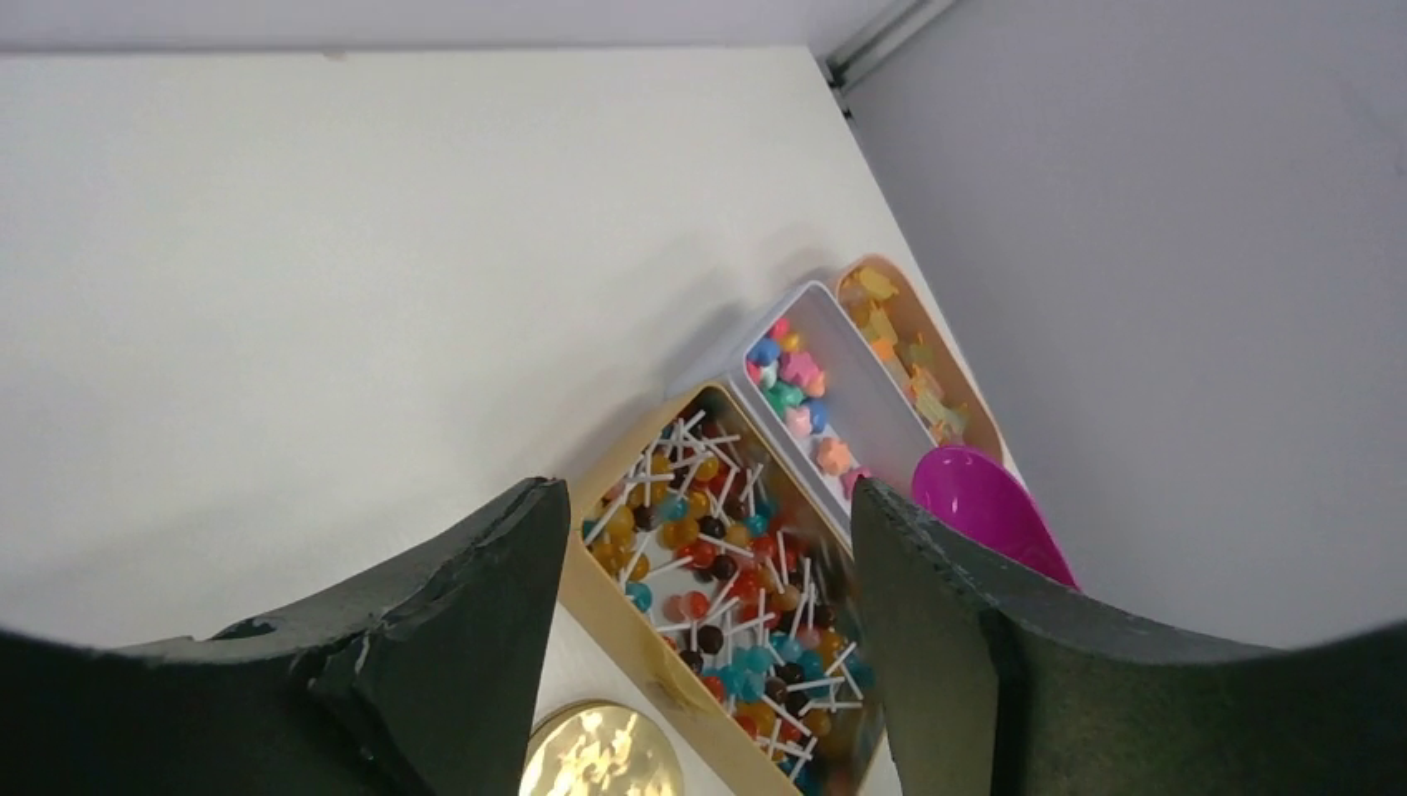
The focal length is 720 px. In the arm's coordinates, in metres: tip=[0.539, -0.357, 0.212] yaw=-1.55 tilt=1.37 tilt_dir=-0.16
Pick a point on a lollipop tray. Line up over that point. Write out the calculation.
Lollipop tray: at (644, 664)
Spot straight below the gripper: (397, 601)
Offset right in the picture ≈ 0.102 m
Offset up in the picture ≈ -0.019 m
Picture right, in the arm's axes = (cos(yaw), sin(yaw)) = (cos(-1.55), sin(-1.55)) = (0.021, -1.000)
Picture up, in the arm's axes = (-sin(yaw), cos(yaw)) = (1.000, 0.021)
Move = offset right * picture right + offset up * picture up = 0.102 * (0.021, -1.000) + (-0.019) * (1.000, 0.021) = (-0.017, -0.102) m
Goal = tip + move = (0.539, -0.357) + (-0.017, -0.102) = (0.522, -0.459) m
Length of the move = sqrt((-0.017)^2 + (-0.102)^2) = 0.103 m
Lined up before moving (within 0.02 m)? 0.103 >= 0.02, so no
